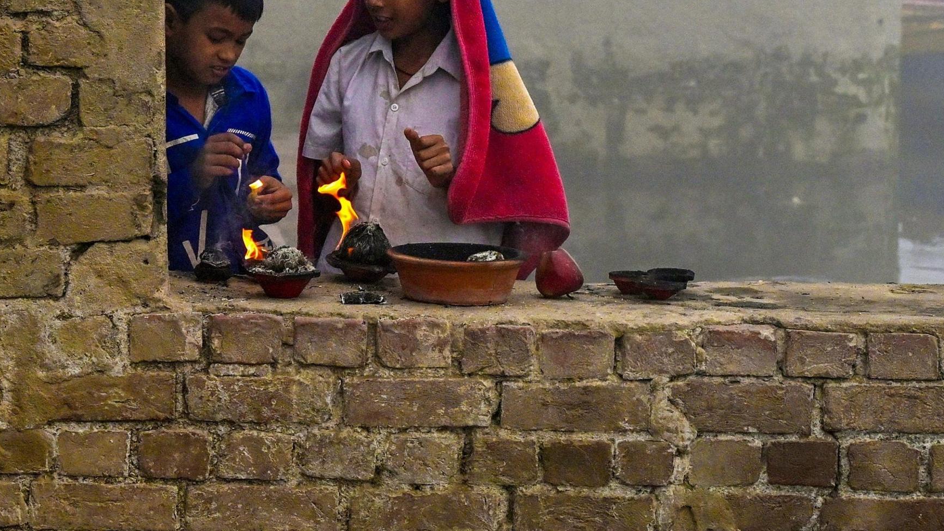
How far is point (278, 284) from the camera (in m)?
6.469
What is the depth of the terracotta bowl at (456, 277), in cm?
641.4
